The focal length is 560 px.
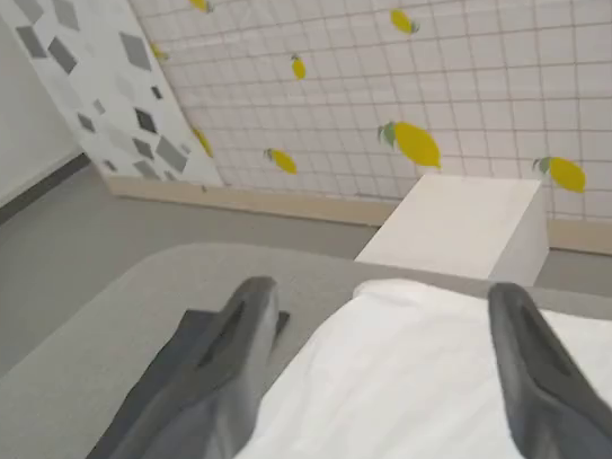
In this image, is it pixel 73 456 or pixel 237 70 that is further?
pixel 237 70

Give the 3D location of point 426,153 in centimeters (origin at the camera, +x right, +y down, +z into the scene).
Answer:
(21.4, -13.3, 96.5)

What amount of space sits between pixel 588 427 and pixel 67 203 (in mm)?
2044

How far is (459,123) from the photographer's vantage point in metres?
0.886

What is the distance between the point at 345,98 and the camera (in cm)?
99.8

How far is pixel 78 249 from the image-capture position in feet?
5.298

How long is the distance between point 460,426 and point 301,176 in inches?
36.73

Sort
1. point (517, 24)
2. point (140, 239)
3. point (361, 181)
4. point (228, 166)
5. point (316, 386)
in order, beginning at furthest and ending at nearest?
1. point (140, 239)
2. point (228, 166)
3. point (361, 181)
4. point (517, 24)
5. point (316, 386)

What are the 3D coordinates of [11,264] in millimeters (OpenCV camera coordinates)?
(-856, 104, 1696)

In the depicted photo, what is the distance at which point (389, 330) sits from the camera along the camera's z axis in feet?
1.269

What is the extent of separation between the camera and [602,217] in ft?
2.713

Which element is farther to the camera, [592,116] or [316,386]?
[592,116]

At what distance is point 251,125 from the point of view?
3.940 feet

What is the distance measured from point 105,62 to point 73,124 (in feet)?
1.172

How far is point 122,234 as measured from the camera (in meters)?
1.588

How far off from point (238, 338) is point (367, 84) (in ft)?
2.961

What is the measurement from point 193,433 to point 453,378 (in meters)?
0.288

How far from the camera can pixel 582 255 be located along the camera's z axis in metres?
0.889

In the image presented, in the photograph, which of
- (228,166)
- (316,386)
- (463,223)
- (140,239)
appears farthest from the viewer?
(140,239)

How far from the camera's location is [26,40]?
1.489 metres

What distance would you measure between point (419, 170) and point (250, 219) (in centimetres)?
53.7

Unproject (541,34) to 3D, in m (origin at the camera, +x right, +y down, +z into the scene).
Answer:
(0.317, -0.263, 0.722)
